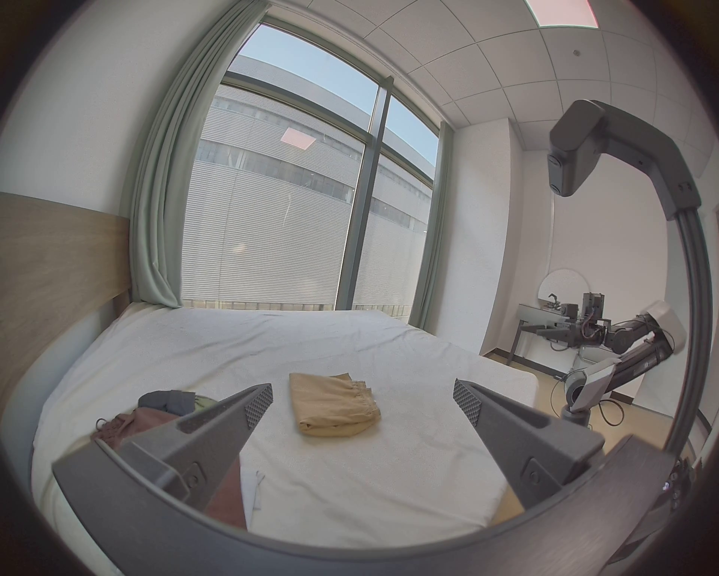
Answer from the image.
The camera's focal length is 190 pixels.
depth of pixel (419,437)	1.5 feet
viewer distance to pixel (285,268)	4.8 feet
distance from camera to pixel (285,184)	4.4 feet
